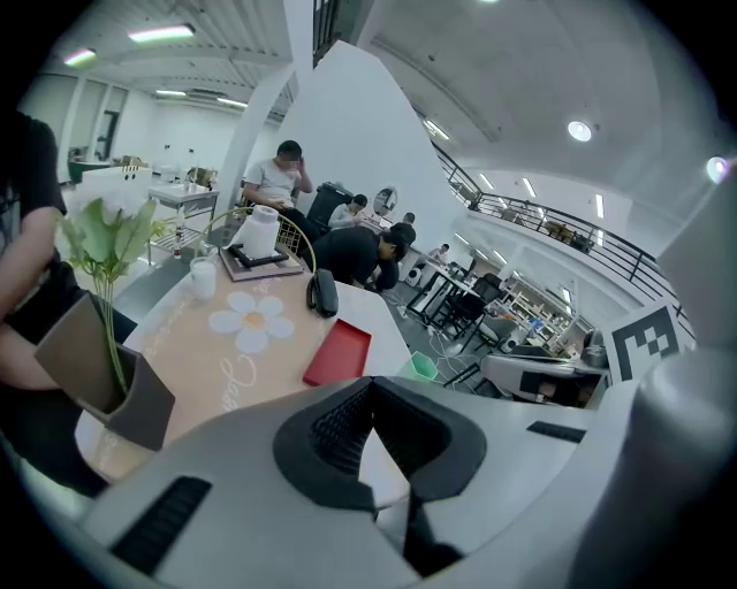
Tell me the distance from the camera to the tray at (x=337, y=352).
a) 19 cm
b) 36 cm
b
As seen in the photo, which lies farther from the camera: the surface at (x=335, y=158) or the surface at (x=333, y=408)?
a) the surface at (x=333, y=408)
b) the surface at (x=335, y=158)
b
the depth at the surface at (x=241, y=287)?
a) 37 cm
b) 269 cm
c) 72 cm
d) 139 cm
a
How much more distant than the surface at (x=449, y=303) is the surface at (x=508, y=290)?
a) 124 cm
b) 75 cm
a
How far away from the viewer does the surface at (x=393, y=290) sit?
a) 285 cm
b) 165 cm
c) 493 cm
a
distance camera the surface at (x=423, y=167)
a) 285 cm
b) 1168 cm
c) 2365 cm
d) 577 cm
a
